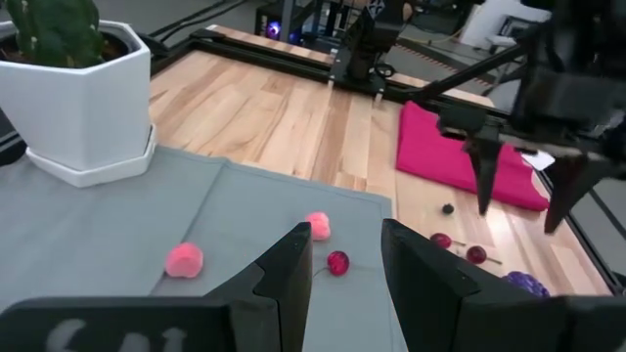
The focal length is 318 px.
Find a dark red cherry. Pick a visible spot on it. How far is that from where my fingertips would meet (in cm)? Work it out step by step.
Where the fingertips would meet: at (345, 235), depth ≈ 11.0 cm
Dark red cherry: at (338, 262), depth ≈ 32.3 cm
Ahead = object depth - fingertip depth = 32.3 - 11.0 = 21.3 cm
Right of the fingertips ≈ 1.2 cm
Down from the fingertips ≈ 6.6 cm
Distance = sqrt(ahead^2 + right^2 + down^2) = sqrt(21.3^2 + 1.2^2 + 6.6^2) = 22.3 cm
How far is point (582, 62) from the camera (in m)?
0.250
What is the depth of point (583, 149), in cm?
28.7
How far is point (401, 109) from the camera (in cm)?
66.6
